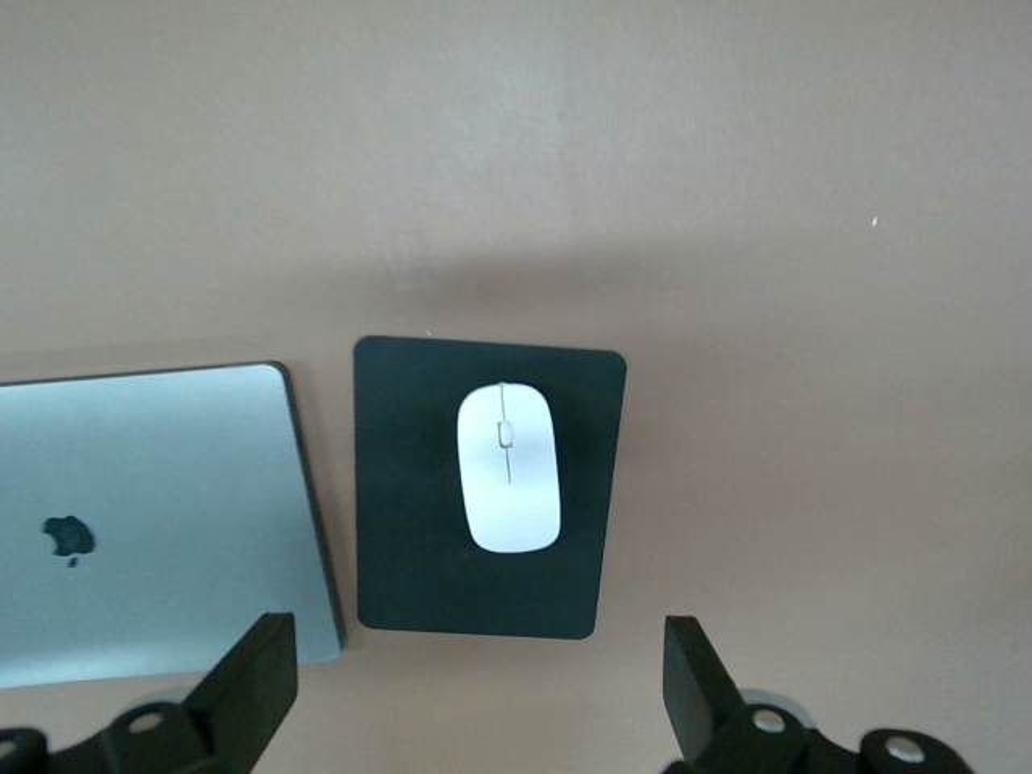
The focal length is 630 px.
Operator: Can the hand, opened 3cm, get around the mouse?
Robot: no
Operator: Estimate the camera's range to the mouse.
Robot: 36.6cm.
